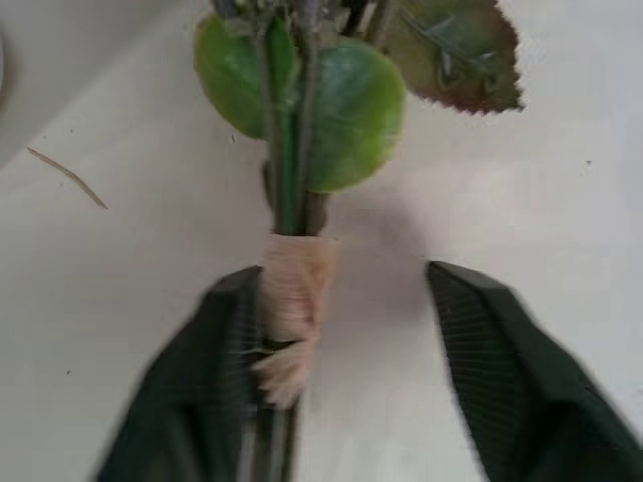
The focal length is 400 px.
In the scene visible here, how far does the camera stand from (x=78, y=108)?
0.389 feet

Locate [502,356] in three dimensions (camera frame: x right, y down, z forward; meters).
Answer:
(0.032, 0.021, 0.068)

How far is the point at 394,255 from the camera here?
0.348 feet

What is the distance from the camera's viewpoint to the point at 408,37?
0.092 metres

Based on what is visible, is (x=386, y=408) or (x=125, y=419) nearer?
(x=125, y=419)

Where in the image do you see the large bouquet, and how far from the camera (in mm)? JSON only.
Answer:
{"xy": [288, 215], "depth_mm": 92}

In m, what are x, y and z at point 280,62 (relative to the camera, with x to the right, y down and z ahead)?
(-0.007, -0.036, 0.082)

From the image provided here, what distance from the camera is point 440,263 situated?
0.310 feet

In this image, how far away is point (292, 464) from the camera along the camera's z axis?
3.82 inches

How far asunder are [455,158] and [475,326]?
1.96 inches

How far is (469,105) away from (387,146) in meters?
0.024

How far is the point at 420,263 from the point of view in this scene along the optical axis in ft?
0.347

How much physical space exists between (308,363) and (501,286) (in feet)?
0.154

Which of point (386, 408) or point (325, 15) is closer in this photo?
point (325, 15)

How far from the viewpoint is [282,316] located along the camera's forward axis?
0.092 meters

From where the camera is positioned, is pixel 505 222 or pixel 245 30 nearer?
pixel 245 30

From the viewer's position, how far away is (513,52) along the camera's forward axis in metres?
0.091

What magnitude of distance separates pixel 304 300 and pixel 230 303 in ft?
0.068
